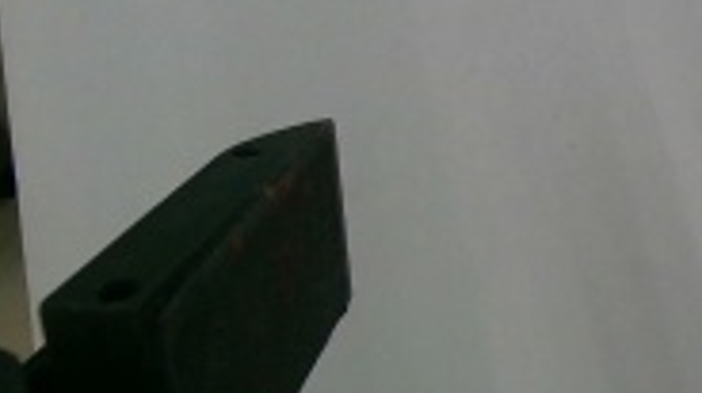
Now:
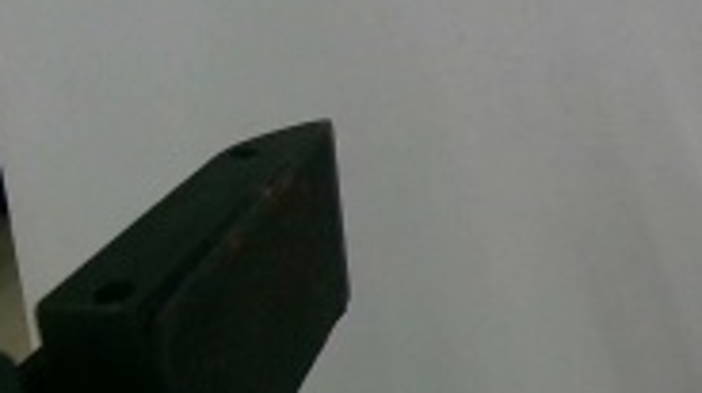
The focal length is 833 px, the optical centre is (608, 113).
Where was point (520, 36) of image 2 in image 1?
[530, 71]
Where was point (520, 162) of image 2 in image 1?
[522, 194]
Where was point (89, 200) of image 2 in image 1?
[98, 203]
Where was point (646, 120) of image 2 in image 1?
[647, 161]
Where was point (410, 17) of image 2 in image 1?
[423, 44]
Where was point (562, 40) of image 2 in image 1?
[570, 77]
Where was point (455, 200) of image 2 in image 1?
[457, 227]
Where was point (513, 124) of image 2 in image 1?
[517, 156]
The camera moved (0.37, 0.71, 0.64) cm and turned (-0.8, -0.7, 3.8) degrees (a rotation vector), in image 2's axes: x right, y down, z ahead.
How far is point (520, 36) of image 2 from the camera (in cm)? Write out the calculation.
Match in image 1: (530, 71)
Lens distortion: small
With the camera's turn undone = (530, 71) rotated by (0.8, 0.7, -3.8) degrees = (537, 64)
Disparity in y = 64 − 36 = 28 px
Pixels from centre = 64 − 113 = -49 px
Depth = (focal length × move down − pixels from centre × move ahead) / disparity = (833 × 0.71 − (-49) × 0.64) / 28 = (591.43 − (-31.36)) / 28 = 622.79 / 28 = 22.2 cm
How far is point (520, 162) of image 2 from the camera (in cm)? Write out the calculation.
Match in image 1: (522, 194)
Lens distortion: small
With the camera's turn undone = (522, 194) rotated by (0.8, 0.7, -3.8) degrees = (538, 187)
Disparity in y = 187 − 162 = 25 px
Pixels from centre = 187 − 113 = 74 px
Depth = (focal length × move down − pixels from centre × move ahead) / disparity = (833 × 0.71 − 74 × 0.64) / 25 = (591.43 − 47.36) / 25 = 544.07 / 25 = 21.8 cm
